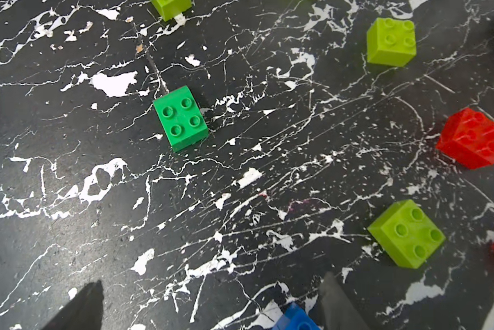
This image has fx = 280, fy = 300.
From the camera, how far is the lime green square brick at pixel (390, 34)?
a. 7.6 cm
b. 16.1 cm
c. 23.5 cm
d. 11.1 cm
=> c
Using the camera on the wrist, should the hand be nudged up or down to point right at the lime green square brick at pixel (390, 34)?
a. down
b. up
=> b
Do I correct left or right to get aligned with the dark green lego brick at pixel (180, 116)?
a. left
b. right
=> a
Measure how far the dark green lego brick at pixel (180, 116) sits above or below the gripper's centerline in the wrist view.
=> Up 0.6 cm
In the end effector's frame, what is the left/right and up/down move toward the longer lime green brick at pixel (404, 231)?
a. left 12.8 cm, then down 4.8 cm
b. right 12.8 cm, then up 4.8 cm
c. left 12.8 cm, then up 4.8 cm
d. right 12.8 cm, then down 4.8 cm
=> d
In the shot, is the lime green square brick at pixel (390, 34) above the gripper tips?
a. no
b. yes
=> b
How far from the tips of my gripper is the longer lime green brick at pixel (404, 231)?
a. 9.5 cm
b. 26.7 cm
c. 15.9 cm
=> c
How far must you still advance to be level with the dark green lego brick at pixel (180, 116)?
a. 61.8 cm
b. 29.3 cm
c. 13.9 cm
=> c
